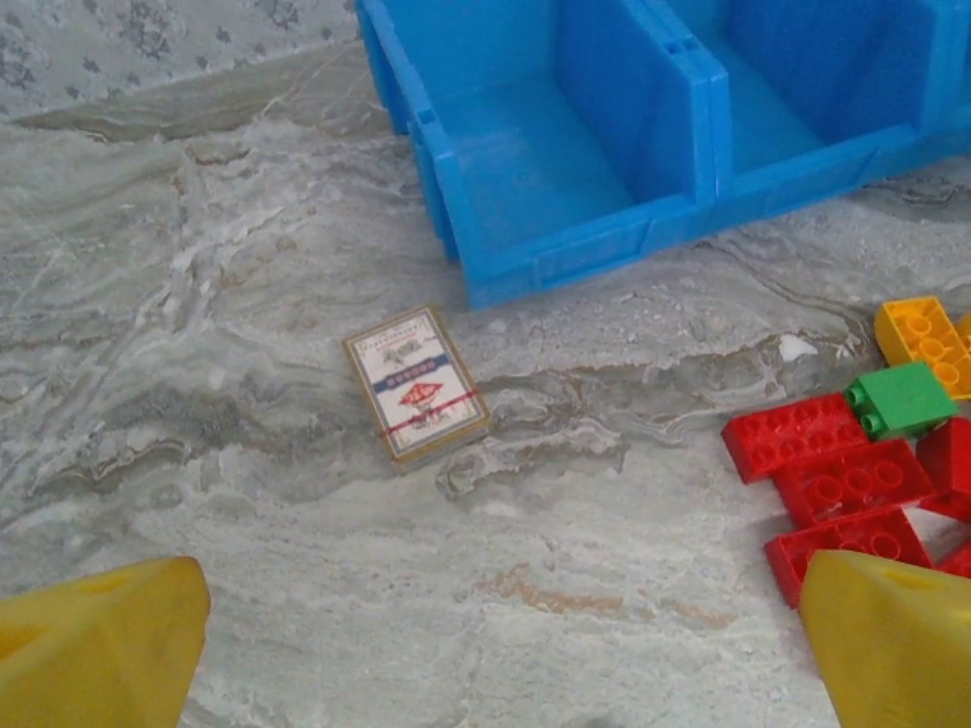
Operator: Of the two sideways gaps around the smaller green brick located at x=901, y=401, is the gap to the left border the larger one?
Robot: yes
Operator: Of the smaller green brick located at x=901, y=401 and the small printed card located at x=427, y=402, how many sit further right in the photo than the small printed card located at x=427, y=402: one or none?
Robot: one
